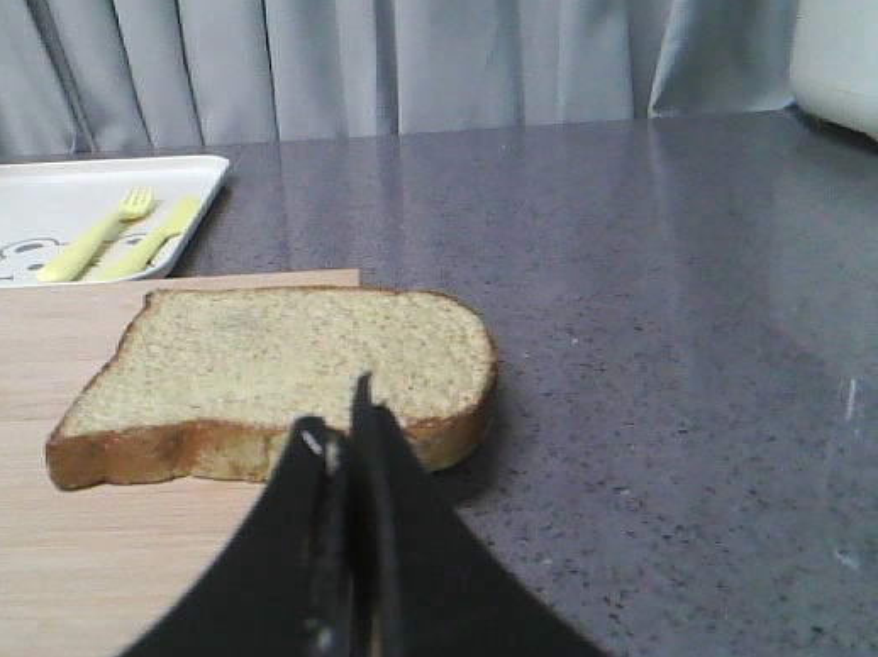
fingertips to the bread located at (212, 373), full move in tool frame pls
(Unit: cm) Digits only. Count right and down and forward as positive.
-4.5, 7.3, 16.0
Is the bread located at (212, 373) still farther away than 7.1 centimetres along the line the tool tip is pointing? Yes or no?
Yes.
